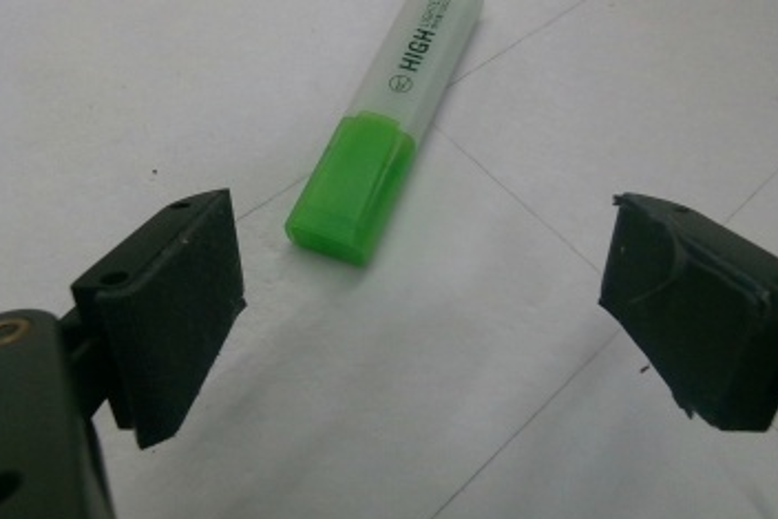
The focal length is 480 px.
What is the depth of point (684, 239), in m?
0.077
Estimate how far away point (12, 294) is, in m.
0.126
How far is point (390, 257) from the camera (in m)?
0.134
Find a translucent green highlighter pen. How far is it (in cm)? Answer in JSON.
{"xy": [337, 219], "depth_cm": 12.6}
